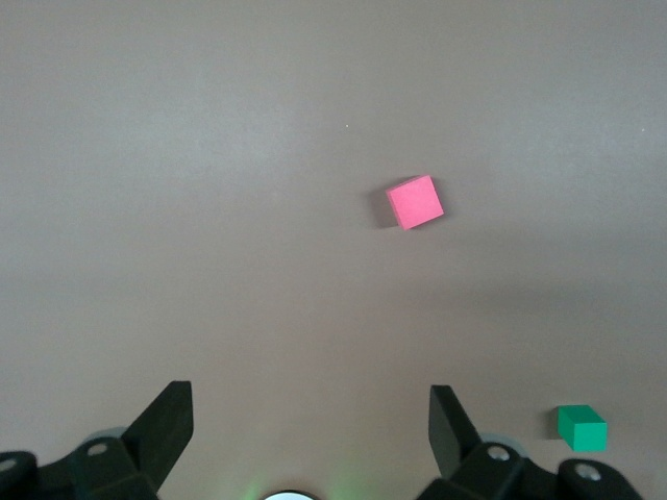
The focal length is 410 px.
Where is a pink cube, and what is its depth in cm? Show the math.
Location: (413, 198)
Edge pixels: (393, 210), (435, 193)
Span in pixels = √((435 − 393)² + (210 − 193)²) = 45 px
Real span ≈ 6.3 cm
Depth = focal length × real span / span in pixels = 410 × 6.3 / 45 = 57.4 cm
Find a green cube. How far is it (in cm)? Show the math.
Location: (582, 427)
Edge pixels: (582, 405), (582, 451)
Span in pixels = 451 − 405 = 46 px
Real span ≈ 6.9 cm
Depth = focal length × real span / span in pixels = 410 × 6.9 / 46 = 61.5 cm
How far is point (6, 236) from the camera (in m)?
0.639
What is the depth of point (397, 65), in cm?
57.9
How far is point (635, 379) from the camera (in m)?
0.651
